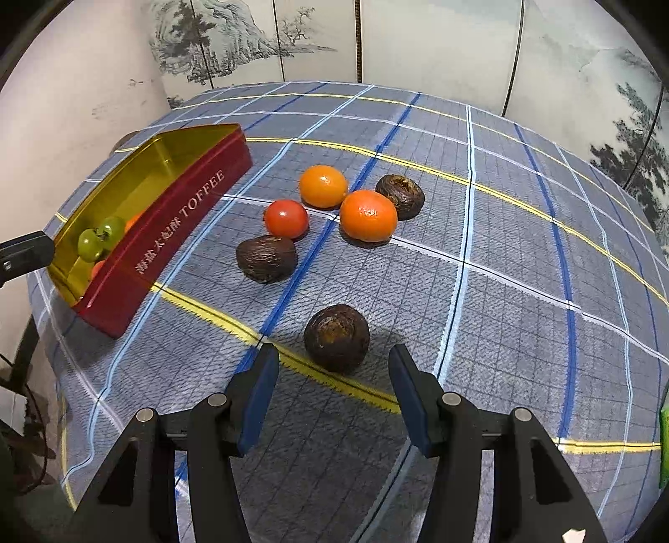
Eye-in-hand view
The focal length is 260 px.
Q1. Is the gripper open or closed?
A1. It is open.

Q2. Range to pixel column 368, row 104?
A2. roughly 13.7 inches

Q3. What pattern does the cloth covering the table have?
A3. It has a checked pattern of blue, white and yellow lines on grey.

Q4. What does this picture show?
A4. A black gripper reaches over a cloth-covered table holding small round orange and red produce, dark wrinkled fruits and a box with more produce inside, with painted panels behind.

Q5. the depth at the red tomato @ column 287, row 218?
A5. roughly 6.7 inches

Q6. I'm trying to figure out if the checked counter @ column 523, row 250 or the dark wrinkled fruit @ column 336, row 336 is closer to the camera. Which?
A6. the dark wrinkled fruit

